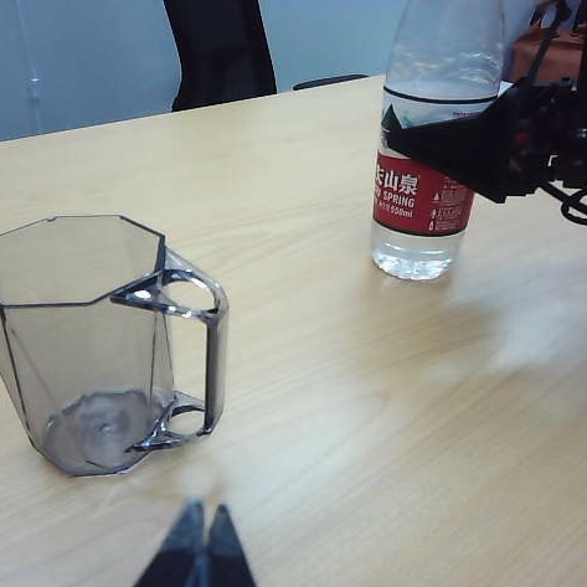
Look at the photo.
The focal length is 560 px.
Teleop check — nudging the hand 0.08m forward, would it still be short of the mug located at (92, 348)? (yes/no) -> Yes.
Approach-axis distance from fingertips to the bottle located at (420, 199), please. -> It's 0.295m.
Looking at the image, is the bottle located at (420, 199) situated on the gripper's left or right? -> I'm going with right.
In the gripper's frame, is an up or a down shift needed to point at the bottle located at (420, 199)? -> You'd move down.
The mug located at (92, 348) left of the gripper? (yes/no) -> Yes.
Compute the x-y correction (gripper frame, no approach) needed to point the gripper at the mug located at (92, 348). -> It's 0.059m to the left and 0.046m down.
